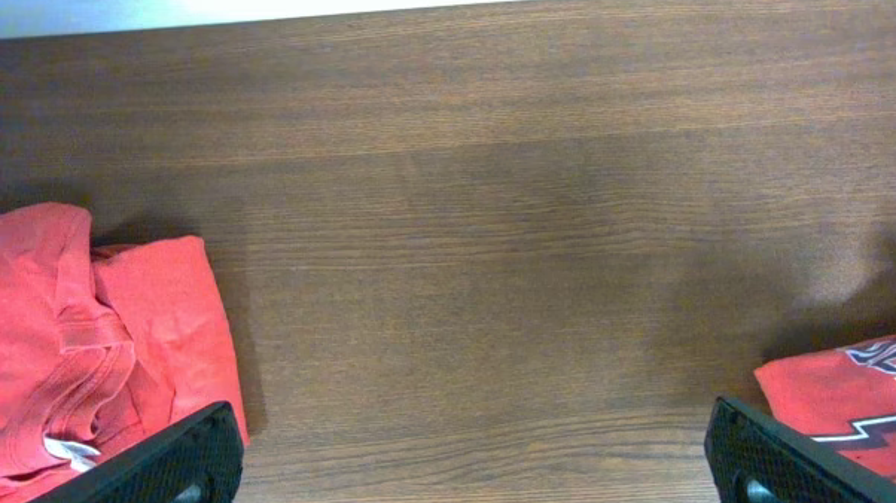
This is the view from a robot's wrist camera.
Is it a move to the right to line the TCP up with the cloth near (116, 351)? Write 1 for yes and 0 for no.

0

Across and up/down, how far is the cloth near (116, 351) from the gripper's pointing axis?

It's 272 mm left and 152 mm down in the gripper's frame.

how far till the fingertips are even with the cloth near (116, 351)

220 mm from the fingertips.

